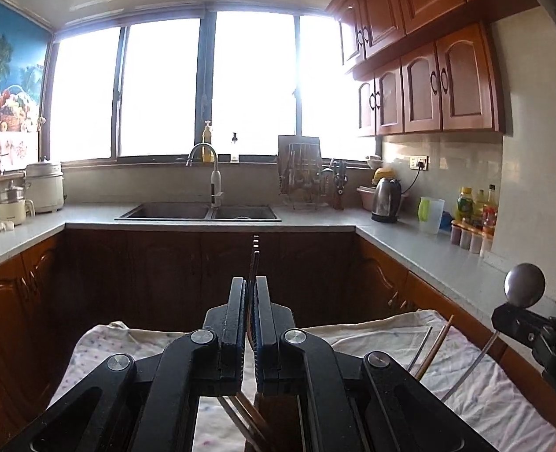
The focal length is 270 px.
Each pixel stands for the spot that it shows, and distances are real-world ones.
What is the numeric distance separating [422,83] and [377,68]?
44.3 centimetres

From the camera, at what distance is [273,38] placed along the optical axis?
1.662 meters

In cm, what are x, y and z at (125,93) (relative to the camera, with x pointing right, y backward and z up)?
(-108.8, -158.2, 97.2)

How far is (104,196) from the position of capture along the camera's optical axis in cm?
156.9

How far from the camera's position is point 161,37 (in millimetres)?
1517

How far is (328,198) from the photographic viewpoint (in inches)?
63.95

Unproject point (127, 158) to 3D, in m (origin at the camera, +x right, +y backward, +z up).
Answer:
(-1.054, -1.661, 0.472)

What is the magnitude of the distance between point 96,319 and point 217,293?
702 millimetres

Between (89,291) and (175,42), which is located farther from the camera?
(175,42)

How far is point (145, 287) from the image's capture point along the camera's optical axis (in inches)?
46.03

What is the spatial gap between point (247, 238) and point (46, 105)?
1948 mm

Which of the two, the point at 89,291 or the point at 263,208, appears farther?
the point at 263,208

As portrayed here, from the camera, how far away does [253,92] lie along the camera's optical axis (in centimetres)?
173.5

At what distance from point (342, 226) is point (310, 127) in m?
0.930

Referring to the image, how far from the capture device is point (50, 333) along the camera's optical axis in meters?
0.837

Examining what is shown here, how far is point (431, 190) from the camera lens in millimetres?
1395

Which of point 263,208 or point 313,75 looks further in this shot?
point 313,75
